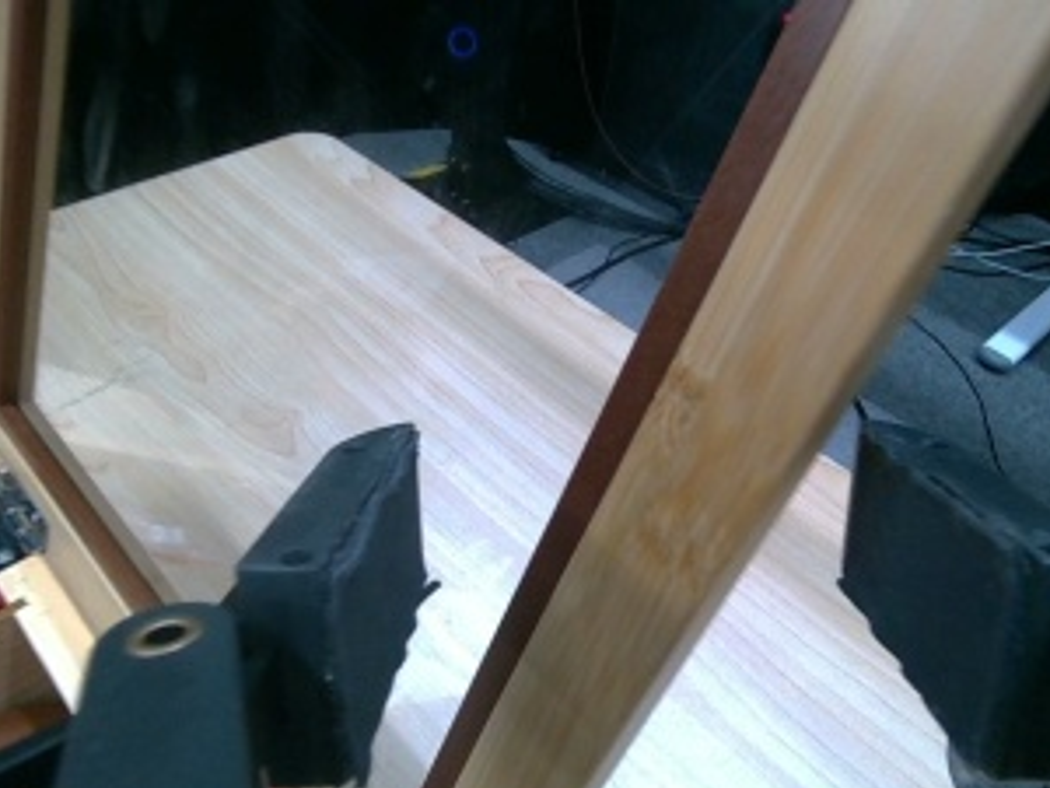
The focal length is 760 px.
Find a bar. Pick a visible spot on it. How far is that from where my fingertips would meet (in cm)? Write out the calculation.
Where the fingertips would meet: at (629, 464), depth ≈ 11.2 cm
Bar: at (701, 436), depth ≈ 8.9 cm
Forward = object depth − fingertip depth = 8.9 − 11.2 = -2.3 cm
Right of the fingertips ≈ 0.7 cm
Down from the fingertips ≈ -0.5 cm
Straight-line distance = √(forward² + right² + down²) = √((-2.3)² + 0.7² + (-0.5)²) = 2.5 cm
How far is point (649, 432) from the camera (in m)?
0.094
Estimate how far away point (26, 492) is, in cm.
21.8
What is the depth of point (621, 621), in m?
0.100
